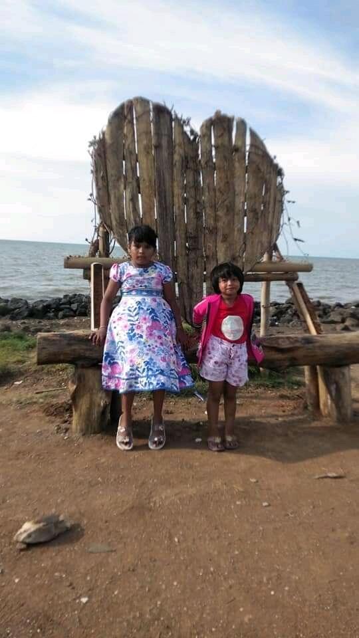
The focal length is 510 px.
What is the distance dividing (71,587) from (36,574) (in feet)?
0.65

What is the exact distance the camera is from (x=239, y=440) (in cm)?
398

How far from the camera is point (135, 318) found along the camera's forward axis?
384 centimetres

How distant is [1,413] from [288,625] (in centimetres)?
327

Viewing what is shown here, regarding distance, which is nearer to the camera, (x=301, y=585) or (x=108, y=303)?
(x=301, y=585)

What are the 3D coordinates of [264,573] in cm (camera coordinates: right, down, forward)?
(40, 119, 238)

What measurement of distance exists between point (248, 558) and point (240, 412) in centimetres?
221

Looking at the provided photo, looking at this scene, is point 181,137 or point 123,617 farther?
point 181,137

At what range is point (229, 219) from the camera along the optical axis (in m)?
4.77

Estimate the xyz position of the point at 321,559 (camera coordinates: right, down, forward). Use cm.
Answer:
(70, 119, 250)

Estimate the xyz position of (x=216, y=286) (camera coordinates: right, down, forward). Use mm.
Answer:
(282, -246, 3871)

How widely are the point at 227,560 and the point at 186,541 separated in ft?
0.83

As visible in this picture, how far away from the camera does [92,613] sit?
2.12 m

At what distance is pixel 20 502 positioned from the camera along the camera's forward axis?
3.00 metres

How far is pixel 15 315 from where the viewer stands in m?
12.5

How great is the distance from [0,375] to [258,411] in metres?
2.89

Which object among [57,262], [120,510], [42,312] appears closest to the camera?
[120,510]

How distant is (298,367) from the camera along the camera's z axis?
6.41 m

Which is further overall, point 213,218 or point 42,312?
point 42,312

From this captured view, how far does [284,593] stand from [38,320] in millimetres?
10708

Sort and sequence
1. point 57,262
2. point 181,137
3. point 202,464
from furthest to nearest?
point 57,262, point 181,137, point 202,464

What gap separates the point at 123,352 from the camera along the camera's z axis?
378cm

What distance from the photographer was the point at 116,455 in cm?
363
